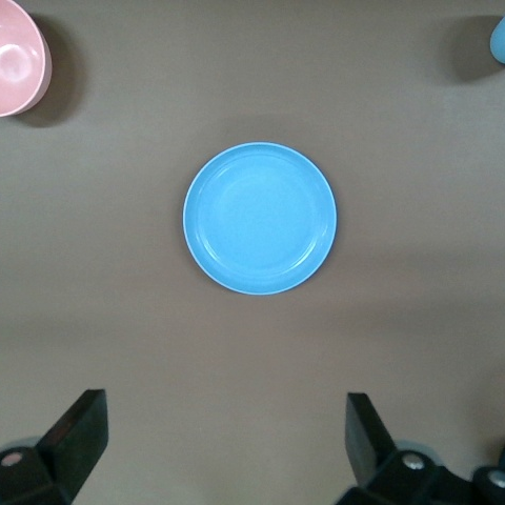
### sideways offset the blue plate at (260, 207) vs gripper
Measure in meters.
Right: 0.019 m.

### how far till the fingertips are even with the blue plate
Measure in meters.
Roughly 0.390 m.

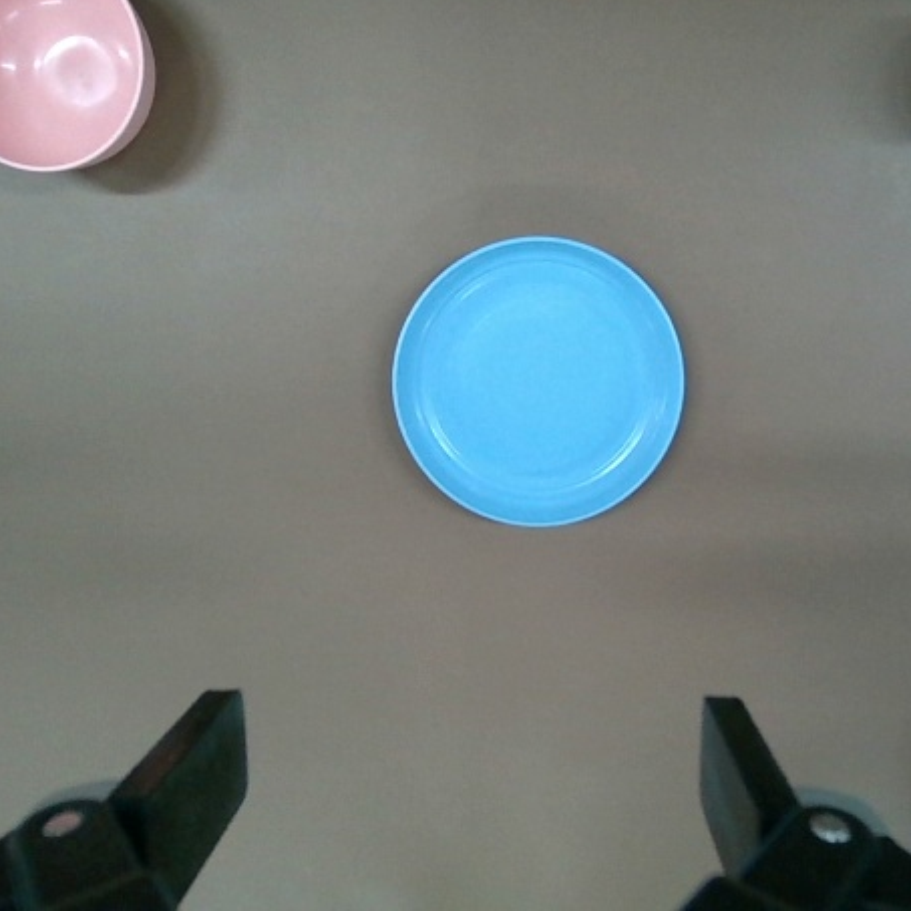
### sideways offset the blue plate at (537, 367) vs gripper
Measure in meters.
Right: 0.019 m.

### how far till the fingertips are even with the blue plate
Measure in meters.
Roughly 0.392 m.

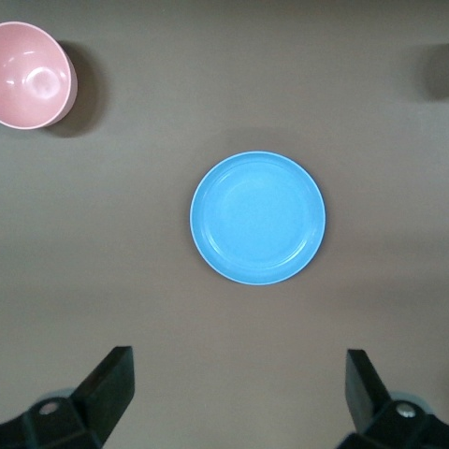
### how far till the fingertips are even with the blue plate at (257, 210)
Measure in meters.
Roughly 0.392 m.

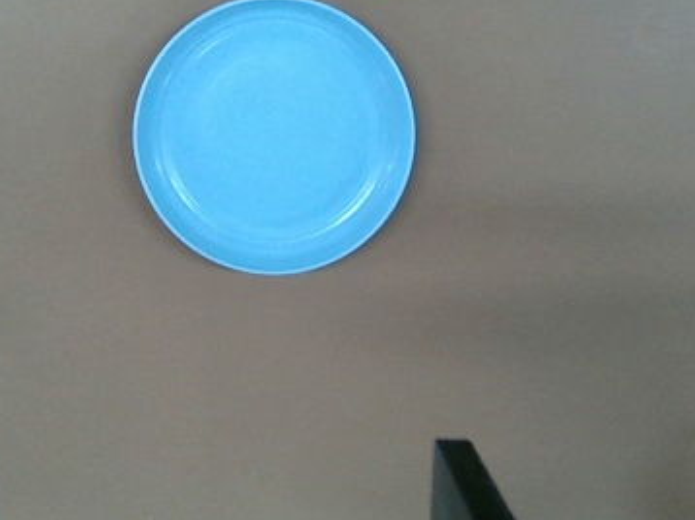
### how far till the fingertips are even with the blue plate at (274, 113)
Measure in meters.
Roughly 0.391 m.

